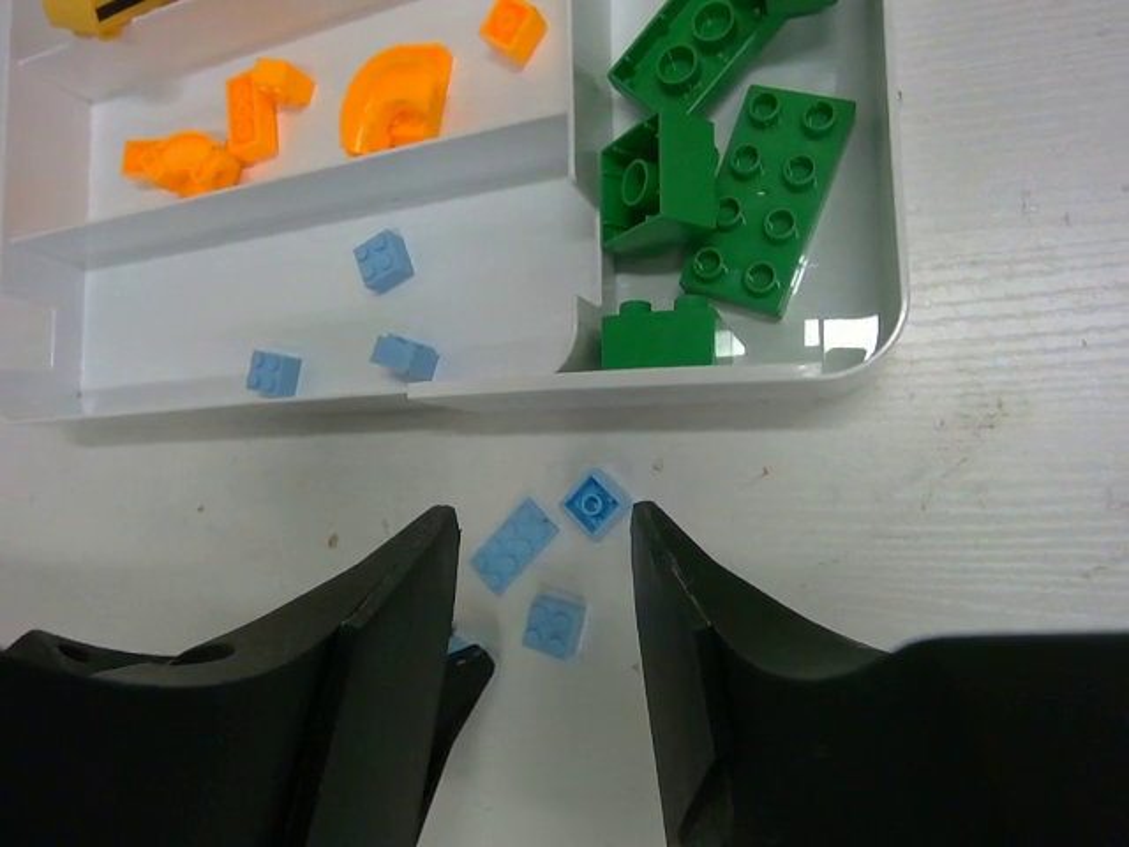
1. In the picture, would the light-blue block at (526, 530) be moved right or left to get to the white tray at (143, 295)?
A) left
B) right
A
2. Using the white tray at (143, 295) as the origin, is the light-blue block at (526, 530) up or down along the image's vertical axis?
A) down
B) up
A
3. Does the light-blue block at (526, 530) measure narrower than 3 centimeters?
A) No
B) Yes
B
